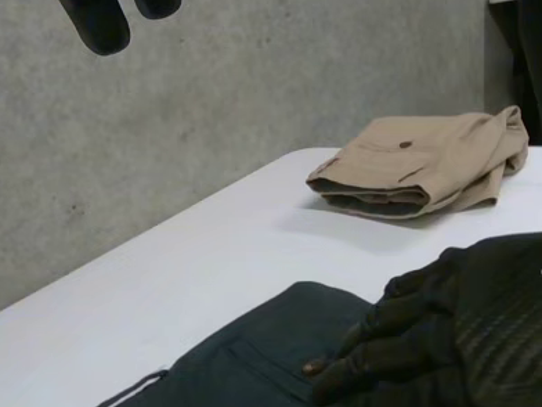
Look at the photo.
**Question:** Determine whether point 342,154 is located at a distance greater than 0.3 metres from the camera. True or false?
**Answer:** true

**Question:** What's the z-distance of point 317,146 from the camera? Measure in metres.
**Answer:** 1.081 metres from the camera.

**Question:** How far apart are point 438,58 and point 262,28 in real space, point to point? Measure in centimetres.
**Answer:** I get 67.0 centimetres.

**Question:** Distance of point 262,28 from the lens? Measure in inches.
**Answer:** The camera is 37.3 inches from point 262,28.

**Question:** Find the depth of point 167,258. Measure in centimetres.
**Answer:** Point 167,258 sits about 69.5 centimetres away.

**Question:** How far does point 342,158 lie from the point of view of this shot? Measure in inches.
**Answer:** Its depth is about 27.7 inches.

